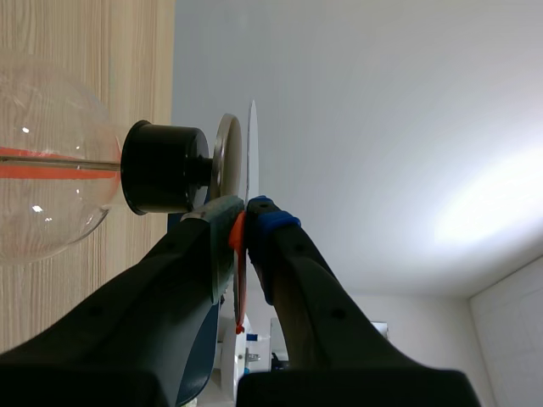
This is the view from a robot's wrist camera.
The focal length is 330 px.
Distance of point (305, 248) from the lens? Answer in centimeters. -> Approximately 9.3 cm.
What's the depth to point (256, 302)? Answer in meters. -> I'd say 2.700 m.
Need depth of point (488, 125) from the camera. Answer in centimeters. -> 116.5 cm from the camera.
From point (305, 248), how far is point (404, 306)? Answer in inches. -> That's roughly 114.5 in.
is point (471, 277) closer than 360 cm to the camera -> yes
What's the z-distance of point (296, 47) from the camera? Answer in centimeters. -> About 92.5 cm from the camera.
